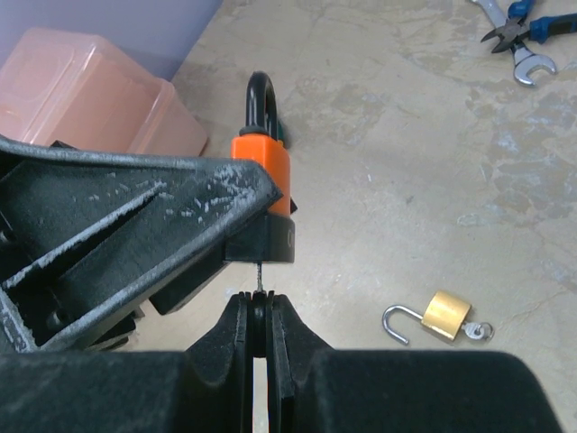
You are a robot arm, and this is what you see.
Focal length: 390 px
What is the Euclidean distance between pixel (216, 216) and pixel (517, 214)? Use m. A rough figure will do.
The distance is about 0.35 m.
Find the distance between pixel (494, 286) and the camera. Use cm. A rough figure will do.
The depth is 36 cm.
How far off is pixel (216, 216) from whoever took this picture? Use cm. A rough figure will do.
11 cm from the camera.
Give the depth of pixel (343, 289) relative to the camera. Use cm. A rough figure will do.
Close to 42 cm.
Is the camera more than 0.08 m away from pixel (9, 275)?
Yes.
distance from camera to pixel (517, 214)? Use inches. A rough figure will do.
About 15 in.
